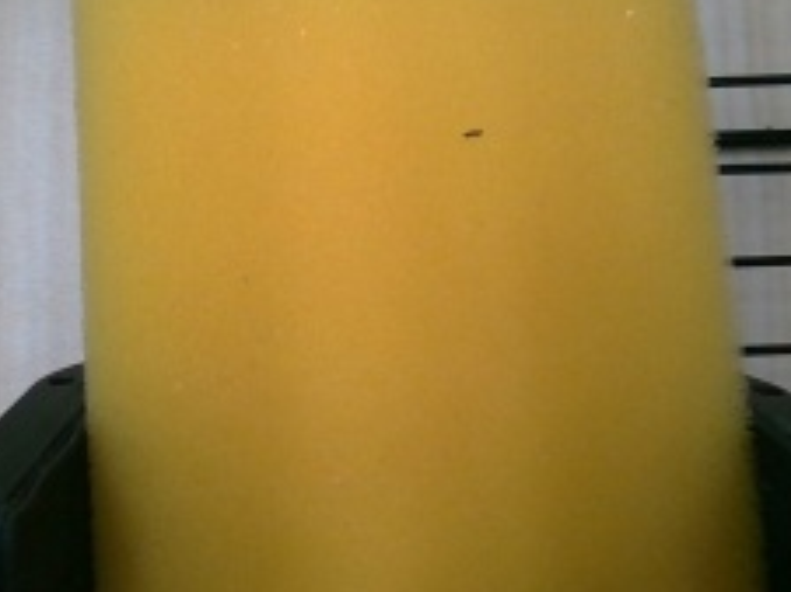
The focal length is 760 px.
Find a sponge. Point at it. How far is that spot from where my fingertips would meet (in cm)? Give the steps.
Where the fingertips would meet: pixel (383, 405), depth ≈ 11.2 cm
Sponge: pixel (407, 331), depth ≈ 6.7 cm
Forward = object depth - fingertip depth = 6.7 - 11.2 = -4.5 cm
Right of the fingertips ≈ -0.2 cm
Down from the fingertips ≈ -1.0 cm
Straight-line distance = √(forward² + right² + down²) = √((-4.5)² + (-0.2)² + (-1.0)²) = 4.6 cm
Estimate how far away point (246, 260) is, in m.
0.068
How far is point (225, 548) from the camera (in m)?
0.069
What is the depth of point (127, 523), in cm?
7.4
